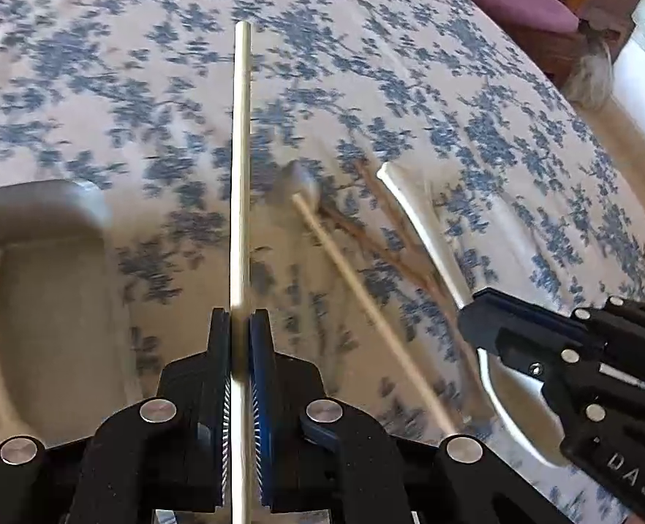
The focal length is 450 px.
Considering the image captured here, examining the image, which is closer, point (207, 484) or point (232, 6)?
point (207, 484)

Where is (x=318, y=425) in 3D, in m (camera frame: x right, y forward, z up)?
(0.000, 0.080, -0.031)

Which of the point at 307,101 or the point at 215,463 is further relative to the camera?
the point at 307,101

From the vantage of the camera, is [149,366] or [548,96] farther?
[548,96]

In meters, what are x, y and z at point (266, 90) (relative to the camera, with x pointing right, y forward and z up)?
(-0.043, 0.344, 0.138)

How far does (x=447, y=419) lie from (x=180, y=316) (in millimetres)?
164

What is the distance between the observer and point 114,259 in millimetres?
239

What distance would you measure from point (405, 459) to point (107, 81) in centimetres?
34.1

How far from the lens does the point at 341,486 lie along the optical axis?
68 millimetres

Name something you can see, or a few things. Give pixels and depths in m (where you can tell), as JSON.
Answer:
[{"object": "grey tray", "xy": [1, 219], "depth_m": 0.196}, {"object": "single chopstick", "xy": [242, 183]}]

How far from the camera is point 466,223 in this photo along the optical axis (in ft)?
1.070

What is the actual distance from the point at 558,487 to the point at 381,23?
0.472 meters

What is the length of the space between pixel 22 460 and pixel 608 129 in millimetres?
1939

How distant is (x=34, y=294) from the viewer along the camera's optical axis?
0.213m

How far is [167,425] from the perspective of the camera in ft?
0.250

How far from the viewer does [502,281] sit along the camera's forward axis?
1.012 ft

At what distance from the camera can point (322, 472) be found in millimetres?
74

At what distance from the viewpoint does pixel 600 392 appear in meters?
0.126
